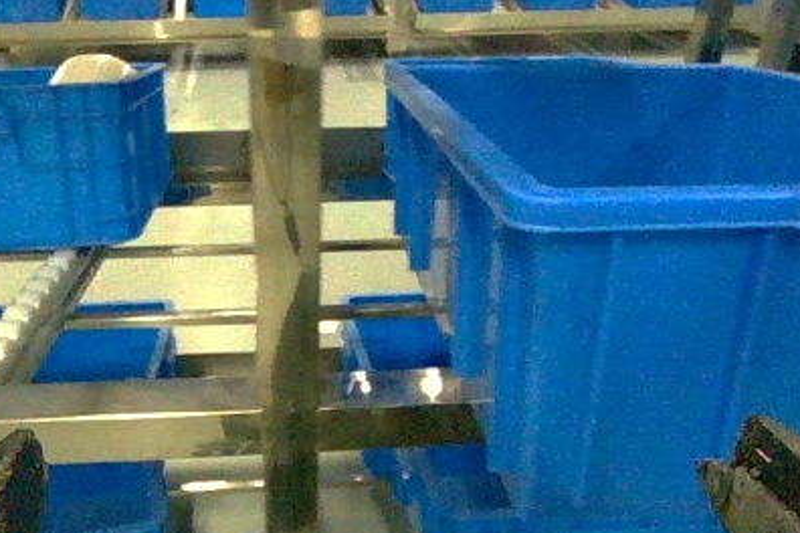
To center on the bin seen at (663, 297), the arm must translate right.
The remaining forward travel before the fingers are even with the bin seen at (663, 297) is 22.3 cm.
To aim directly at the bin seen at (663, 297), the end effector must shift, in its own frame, down.
